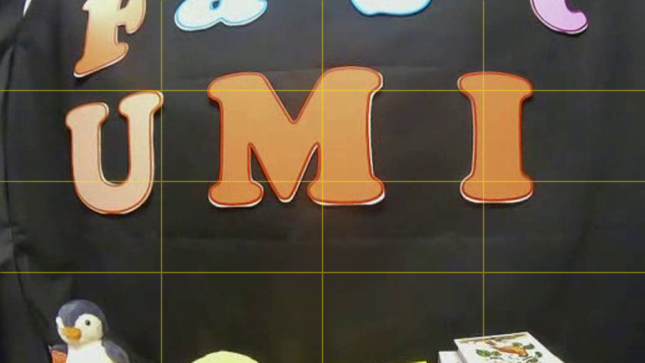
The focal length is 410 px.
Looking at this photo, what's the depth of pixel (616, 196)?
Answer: around 75.0 cm
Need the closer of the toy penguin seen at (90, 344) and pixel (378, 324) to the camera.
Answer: the toy penguin seen at (90, 344)
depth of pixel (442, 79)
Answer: around 80.1 cm
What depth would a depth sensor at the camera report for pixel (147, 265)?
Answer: around 89.5 cm
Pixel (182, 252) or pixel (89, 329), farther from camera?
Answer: pixel (182, 252)
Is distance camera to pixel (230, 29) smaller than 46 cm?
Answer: no
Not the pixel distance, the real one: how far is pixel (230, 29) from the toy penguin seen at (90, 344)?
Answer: around 80.7 cm
